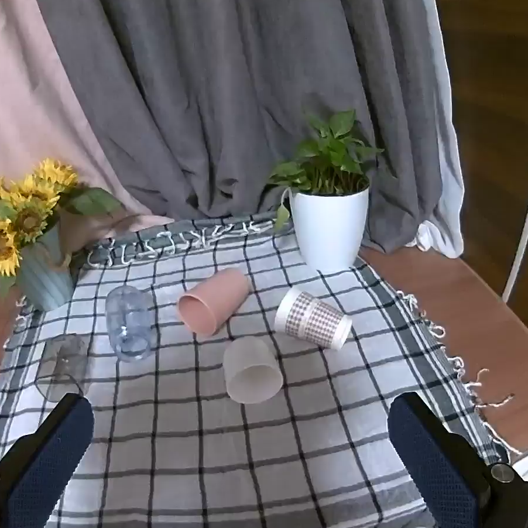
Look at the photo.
<question>To drag the pink cup located at (x=213, y=298) away from the sunflower vase, should I pull it leftward in the picture?</question>
<answer>no</answer>
<question>To hide the sunflower vase, which half of the photo should you cover, the left or right?</question>
<answer>left</answer>
<question>In a depth map coloured red for near and blue for far, would the frosted white cup located at (x=251, y=370) be bluer than the sunflower vase?</question>
<answer>no</answer>
<question>An arrow in the image starts at the pink cup located at (x=213, y=298) and ends at the patterned paper cup located at (x=312, y=318). Ignoring vertical movement, which way does it point, left or right?</question>
<answer>right</answer>
